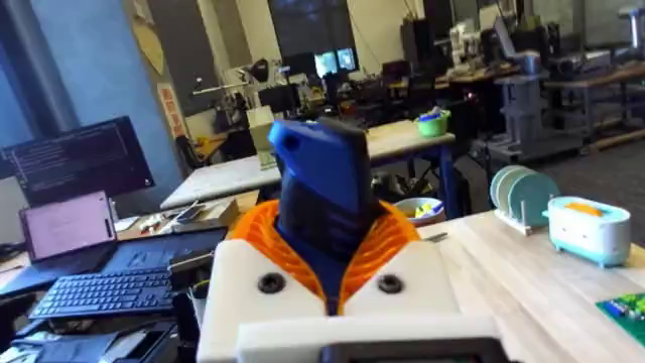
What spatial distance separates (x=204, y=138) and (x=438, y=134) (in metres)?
2.696

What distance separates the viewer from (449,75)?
4152 mm

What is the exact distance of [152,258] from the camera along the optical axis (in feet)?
3.633

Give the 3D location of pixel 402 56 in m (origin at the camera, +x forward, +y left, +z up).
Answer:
(5.520, -1.132, 1.787)

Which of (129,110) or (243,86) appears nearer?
(129,110)

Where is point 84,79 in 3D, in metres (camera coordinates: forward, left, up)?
(2.334, 1.537, 0.616)

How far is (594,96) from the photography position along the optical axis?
3.269m

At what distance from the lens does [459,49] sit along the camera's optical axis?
4214 millimetres

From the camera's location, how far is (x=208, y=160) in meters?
3.358

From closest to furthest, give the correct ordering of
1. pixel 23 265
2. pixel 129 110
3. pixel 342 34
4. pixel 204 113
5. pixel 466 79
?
pixel 23 265, pixel 129 110, pixel 466 79, pixel 204 113, pixel 342 34

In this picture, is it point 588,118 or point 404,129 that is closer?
point 404,129

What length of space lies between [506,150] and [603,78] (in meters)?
0.959

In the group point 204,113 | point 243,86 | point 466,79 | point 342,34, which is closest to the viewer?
point 466,79

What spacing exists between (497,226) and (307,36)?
4.924 meters

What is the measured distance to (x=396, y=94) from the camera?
482.4cm

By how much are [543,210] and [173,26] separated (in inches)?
156.33

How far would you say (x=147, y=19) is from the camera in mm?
2686

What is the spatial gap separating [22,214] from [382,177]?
1836 mm

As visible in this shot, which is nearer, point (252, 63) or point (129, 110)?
point (129, 110)

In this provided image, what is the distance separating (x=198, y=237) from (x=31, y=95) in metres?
1.794

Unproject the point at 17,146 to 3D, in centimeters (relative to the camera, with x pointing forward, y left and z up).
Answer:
(160.5, 134.6, 12.9)

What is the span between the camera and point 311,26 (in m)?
5.248

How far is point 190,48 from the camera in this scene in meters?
4.118
